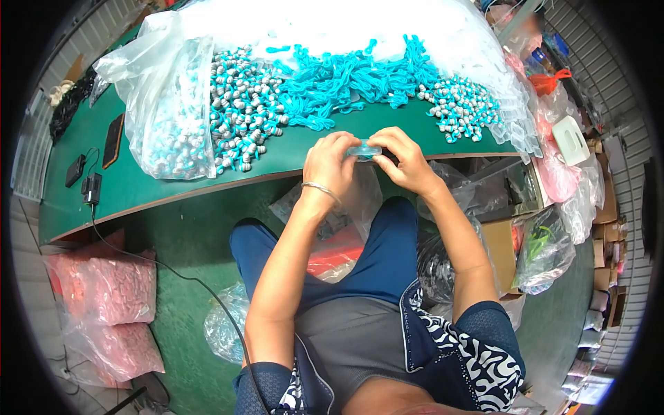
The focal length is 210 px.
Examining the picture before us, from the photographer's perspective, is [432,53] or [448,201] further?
[432,53]

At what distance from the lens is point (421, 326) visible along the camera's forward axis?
0.27 m

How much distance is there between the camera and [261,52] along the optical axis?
32.7cm

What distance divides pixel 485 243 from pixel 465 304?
2.542 feet

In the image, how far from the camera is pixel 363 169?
1.978 feet

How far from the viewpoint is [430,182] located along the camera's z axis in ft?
1.05

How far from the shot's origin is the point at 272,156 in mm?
342

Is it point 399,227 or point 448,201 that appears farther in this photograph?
point 399,227

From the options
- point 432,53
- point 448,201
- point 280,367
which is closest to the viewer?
point 280,367

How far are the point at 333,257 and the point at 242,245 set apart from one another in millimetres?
247

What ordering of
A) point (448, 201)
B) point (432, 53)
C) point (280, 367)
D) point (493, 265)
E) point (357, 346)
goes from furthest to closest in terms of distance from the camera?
point (493, 265) > point (432, 53) > point (448, 201) > point (357, 346) > point (280, 367)

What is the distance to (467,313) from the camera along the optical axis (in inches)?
9.84

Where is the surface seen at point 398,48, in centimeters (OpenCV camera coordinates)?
(13.2, -34.6, 33.7)

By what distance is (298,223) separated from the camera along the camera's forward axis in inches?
11.40

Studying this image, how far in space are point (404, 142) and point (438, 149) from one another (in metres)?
0.12

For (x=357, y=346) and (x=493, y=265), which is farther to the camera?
(x=493, y=265)

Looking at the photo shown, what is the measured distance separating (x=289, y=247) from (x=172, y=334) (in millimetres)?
1358

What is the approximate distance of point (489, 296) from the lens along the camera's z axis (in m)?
0.25

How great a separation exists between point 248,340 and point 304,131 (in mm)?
351

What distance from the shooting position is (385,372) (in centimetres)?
19.2

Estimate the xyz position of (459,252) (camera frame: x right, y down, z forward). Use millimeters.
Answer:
(218, 72, 323)

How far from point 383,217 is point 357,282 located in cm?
21.2

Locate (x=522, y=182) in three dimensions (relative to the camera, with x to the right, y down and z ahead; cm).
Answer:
(75.5, -11.8, 60.4)
